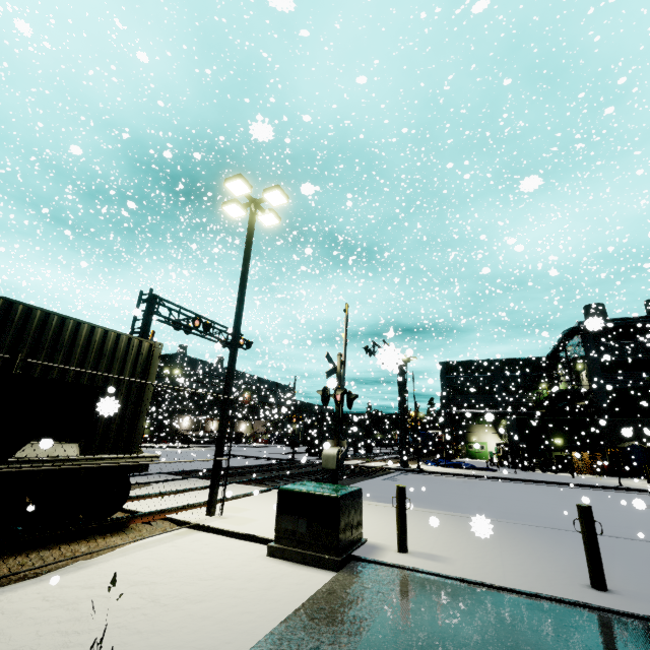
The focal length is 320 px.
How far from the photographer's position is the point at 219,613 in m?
4.13

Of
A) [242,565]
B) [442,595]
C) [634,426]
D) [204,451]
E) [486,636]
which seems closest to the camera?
[486,636]

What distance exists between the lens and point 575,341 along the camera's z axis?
37062mm

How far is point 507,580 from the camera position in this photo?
521 centimetres

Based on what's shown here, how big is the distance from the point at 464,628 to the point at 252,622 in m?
2.58

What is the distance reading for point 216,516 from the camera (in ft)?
27.2

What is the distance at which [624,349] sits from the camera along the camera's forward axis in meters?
32.6

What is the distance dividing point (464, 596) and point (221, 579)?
367 centimetres

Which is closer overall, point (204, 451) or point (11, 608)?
point (11, 608)

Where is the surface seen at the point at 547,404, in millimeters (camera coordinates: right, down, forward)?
(31382, 11223, 45750)

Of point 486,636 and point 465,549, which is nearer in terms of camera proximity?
point 486,636

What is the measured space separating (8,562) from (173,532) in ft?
9.43

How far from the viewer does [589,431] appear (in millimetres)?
31641

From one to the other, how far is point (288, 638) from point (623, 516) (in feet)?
49.2

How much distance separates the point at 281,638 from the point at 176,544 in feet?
13.1

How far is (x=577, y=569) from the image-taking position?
586cm

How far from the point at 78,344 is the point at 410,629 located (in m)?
7.38

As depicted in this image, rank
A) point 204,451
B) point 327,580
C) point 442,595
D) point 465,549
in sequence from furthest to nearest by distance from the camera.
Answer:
point 204,451
point 465,549
point 327,580
point 442,595

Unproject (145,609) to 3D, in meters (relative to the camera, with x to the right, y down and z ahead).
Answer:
(-2.29, 3.63, 4.14)

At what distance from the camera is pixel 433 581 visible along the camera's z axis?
5.20m

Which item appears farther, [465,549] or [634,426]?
[634,426]

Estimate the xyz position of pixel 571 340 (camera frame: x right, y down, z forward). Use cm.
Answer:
(2922, 187, 3856)

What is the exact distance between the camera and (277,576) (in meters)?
5.32
